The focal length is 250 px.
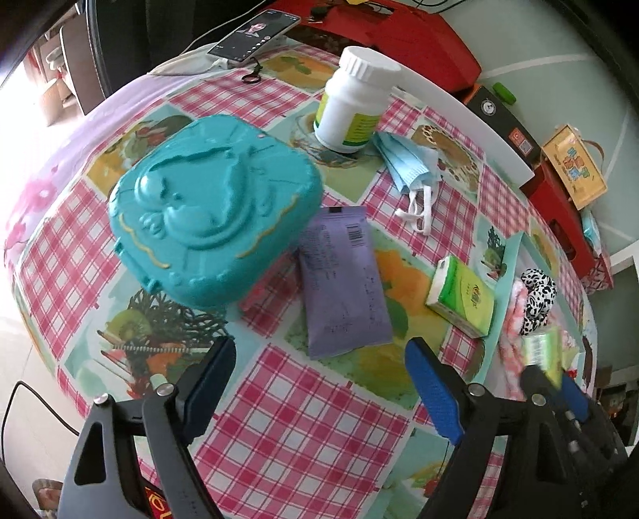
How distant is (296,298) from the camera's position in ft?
0.54

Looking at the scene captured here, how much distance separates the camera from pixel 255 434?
0.13 metres

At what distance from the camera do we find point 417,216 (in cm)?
19.6

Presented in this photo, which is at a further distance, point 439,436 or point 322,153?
point 322,153

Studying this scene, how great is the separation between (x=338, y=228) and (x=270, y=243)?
0.10m

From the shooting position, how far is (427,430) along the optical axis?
15.2cm

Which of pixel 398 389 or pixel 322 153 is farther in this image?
pixel 322 153

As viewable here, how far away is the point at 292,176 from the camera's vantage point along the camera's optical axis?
91mm

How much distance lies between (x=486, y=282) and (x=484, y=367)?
0.335ft

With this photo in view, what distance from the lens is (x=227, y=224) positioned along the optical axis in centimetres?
7.7

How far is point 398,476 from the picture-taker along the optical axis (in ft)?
0.44

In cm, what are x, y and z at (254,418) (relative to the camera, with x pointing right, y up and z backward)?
(-4.0, -9.0, -13.0)

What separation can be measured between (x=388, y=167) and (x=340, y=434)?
234mm

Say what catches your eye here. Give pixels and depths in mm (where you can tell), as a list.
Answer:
- purple pouch (343, 279): 160 mm
- phone (253, 36)
- yellow carton (576, 168)
- blue face mask (411, 168): 189 mm
- teal plastic case (211, 215): 75 mm
- white bottle (354, 102): 160 mm

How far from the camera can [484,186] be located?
27.3cm

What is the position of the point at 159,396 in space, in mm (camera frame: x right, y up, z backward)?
(-54, -41, -62)

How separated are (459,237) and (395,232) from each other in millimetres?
84

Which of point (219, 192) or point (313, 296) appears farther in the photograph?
point (313, 296)
